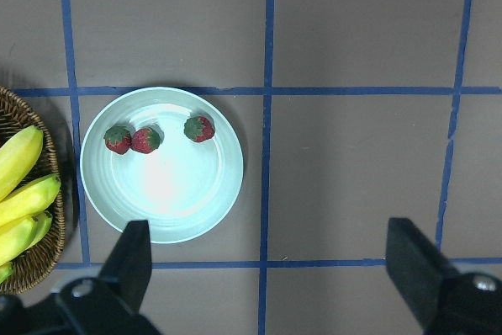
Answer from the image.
the strawberry at (198, 128) along-axis offset from the fingertips (cm):
30.4
the plate at (181, 187) left-right offset from the fingertips (cm; use signs: + is right):
-9.4
sideways offset of the strawberry at (198, 128) from fingertips (cm; use signs: + is right):
-6.7
remaining stroke from the jaw tips to the plate at (181, 187) (cm):
32.8
